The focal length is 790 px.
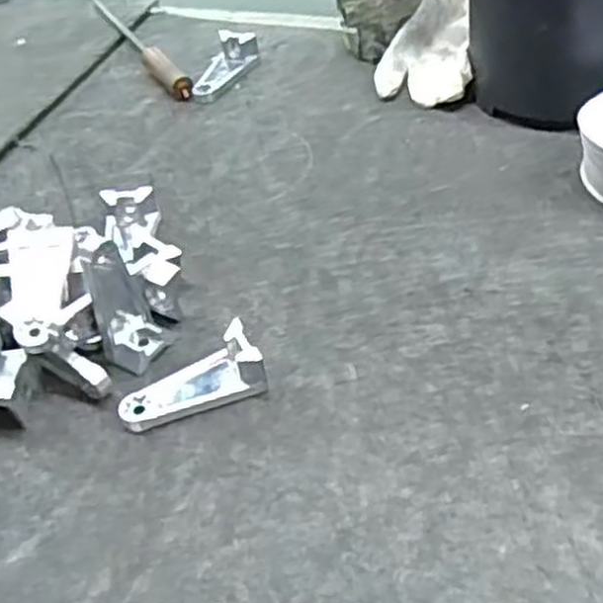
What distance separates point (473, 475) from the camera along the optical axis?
46.1 cm

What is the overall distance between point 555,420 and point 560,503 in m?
0.059

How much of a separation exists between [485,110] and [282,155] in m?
0.196

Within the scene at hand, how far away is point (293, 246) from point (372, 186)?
0.099 m

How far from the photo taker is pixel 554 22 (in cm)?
64.1

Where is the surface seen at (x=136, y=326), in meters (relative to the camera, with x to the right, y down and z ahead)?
(-0.117, 0.018, 0.565)

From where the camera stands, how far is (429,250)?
0.608 metres

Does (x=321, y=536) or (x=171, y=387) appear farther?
(x=171, y=387)

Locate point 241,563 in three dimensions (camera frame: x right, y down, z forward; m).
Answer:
(-0.033, 0.146, 0.436)

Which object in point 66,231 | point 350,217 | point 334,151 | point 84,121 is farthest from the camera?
point 84,121

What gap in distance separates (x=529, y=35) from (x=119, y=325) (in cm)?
40.3

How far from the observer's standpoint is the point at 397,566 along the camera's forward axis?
42.4cm

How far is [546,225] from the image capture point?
0.617 metres

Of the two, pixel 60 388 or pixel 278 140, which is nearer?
pixel 60 388

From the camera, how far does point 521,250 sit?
0.599m

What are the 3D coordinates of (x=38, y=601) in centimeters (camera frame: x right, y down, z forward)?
(-14.4, 16.4, 43.1)

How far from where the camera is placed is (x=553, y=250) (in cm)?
59.5

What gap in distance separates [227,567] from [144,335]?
0.192m

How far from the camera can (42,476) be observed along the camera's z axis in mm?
495

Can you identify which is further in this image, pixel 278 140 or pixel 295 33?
pixel 295 33

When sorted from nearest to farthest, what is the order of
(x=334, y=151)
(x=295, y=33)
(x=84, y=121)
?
1. (x=334, y=151)
2. (x=84, y=121)
3. (x=295, y=33)

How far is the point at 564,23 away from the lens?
0.644 metres

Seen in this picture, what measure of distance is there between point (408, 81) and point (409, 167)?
138 millimetres
